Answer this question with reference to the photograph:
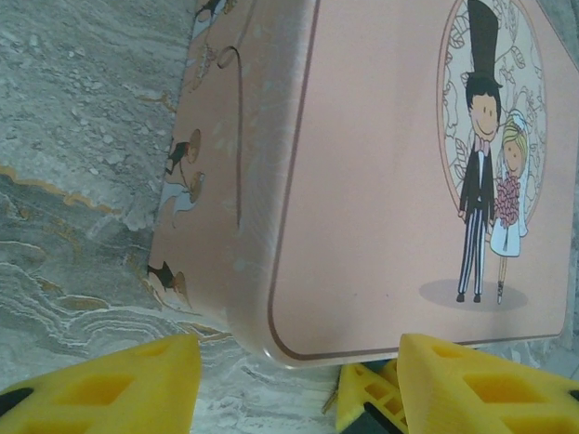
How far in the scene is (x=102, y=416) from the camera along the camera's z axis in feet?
0.186

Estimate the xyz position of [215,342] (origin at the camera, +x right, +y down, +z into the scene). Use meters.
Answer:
(-0.035, 0.059, 0.171)

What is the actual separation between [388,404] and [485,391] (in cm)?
10.0

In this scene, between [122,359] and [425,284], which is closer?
[122,359]

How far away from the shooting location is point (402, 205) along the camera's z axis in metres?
0.114

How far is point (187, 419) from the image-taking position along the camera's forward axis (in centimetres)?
8.6

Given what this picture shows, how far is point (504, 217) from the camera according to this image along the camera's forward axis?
0.163 metres

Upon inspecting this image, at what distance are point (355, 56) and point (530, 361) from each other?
19.26 inches

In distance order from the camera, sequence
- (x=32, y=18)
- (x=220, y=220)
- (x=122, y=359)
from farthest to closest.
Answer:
(x=32, y=18)
(x=220, y=220)
(x=122, y=359)

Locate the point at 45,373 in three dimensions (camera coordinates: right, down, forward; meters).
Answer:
(-0.087, 0.055, 0.127)

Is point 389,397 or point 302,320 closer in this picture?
point 302,320

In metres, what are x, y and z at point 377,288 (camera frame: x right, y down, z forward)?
(0.026, 0.021, 0.107)

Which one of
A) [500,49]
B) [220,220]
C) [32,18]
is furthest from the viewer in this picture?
[500,49]

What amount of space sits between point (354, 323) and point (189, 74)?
115mm

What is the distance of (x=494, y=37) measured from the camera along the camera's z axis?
0.496ft

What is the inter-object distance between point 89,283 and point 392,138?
0.120 metres

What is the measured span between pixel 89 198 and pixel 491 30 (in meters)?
0.173

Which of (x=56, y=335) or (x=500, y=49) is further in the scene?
(x=500, y=49)

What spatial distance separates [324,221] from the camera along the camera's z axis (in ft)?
0.303

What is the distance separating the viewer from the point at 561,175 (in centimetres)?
21.1

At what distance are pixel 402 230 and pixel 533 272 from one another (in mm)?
121

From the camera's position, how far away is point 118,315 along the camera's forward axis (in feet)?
0.468

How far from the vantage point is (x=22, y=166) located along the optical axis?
0.398ft
